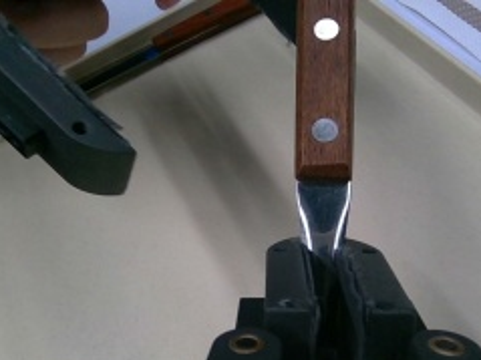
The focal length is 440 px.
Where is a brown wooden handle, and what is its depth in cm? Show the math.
Pixel: (327, 55)
Opposite edges: (296, 90), (353, 90)
Size in pixels = 353 - 296 = 57 px
Actual size ≈ 1.0 cm
Depth = focal length · actual size / size in pixels = 440 · 1.0 / 57 = 7.7 cm
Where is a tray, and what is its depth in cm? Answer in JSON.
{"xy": [77, 286], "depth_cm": 19.6}
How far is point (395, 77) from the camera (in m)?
0.21
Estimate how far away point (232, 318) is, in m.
0.17
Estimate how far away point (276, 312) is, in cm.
7.3
